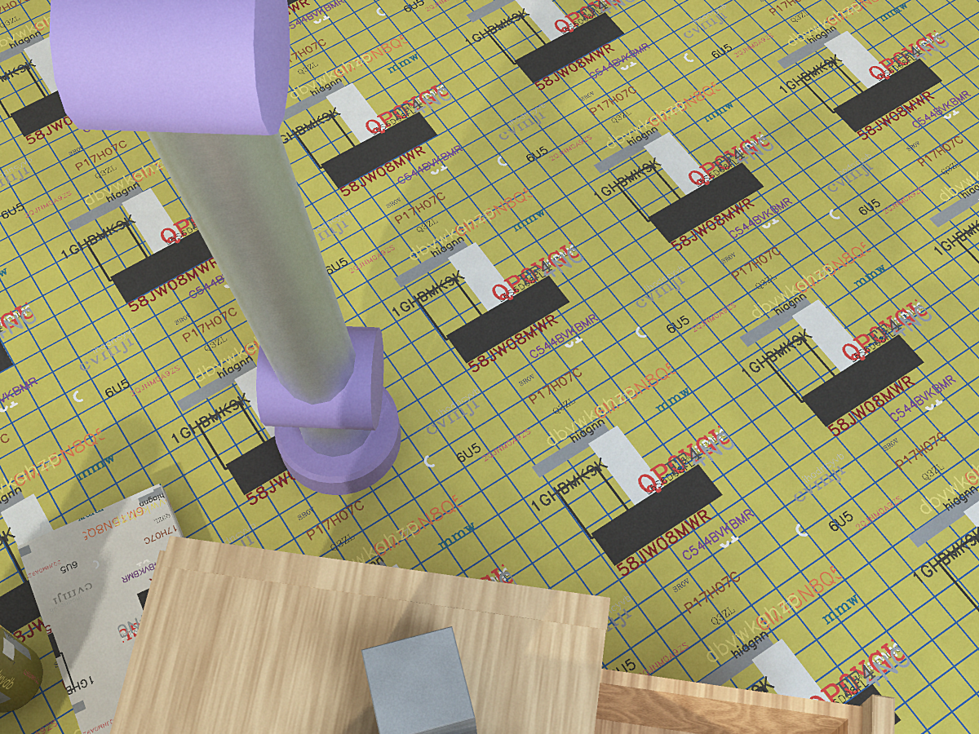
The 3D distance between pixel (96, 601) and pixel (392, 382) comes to 29.8cm.
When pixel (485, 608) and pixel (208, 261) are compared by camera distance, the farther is pixel (208, 261).
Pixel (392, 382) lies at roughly 112.1cm from the camera.
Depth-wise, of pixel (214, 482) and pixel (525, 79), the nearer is pixel (214, 482).
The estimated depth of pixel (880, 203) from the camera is 119.5cm.
